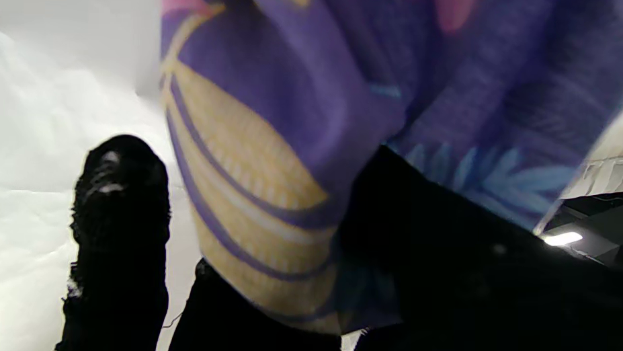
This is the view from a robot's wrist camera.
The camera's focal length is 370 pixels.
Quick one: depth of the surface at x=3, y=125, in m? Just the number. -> 0.461
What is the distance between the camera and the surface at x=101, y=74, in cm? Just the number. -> 51.8
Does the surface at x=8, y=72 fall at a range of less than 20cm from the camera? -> no
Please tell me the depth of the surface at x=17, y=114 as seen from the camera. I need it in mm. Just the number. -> 467
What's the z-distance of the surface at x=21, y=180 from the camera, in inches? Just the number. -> 20.1
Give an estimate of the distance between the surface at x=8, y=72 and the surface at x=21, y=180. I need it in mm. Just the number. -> 166
